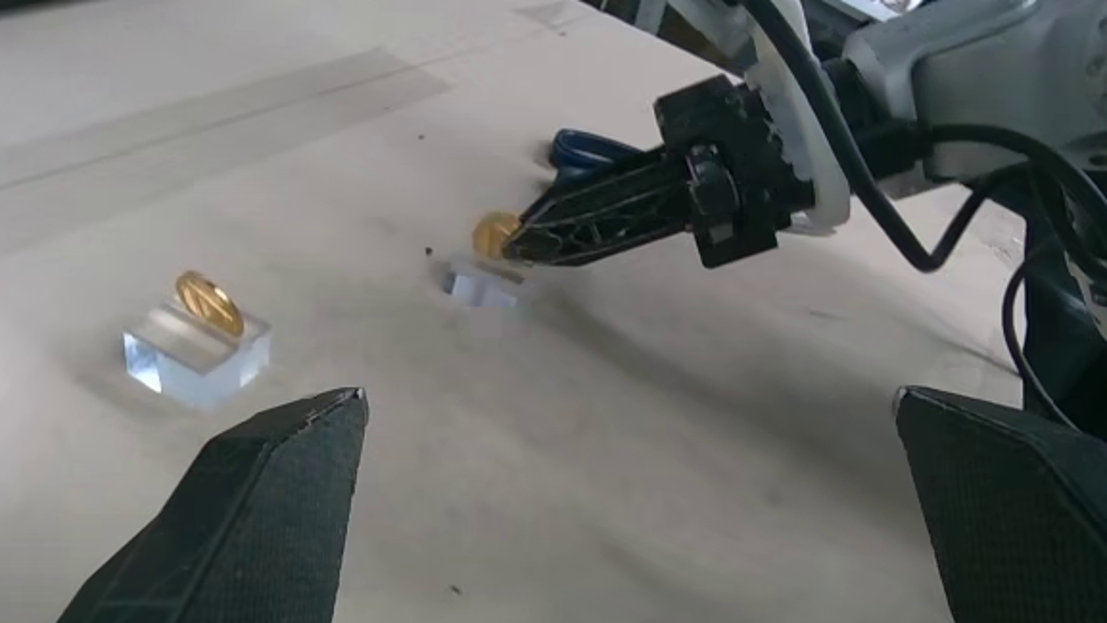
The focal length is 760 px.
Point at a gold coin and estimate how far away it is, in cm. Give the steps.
Position in the image: (206, 301)
Edge pixels: (177, 281), (244, 326)
Apparent size = sqrt((244 - 177)^2 + (326 - 281)^2) = 81 px
True size: about 2.6 cm
Distance from the camera = focal length * true size / apparent size = 760 * 2.6 / 81 = 24.4 cm
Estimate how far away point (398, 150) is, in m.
0.372
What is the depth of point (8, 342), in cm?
22.1
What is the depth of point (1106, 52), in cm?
21.0
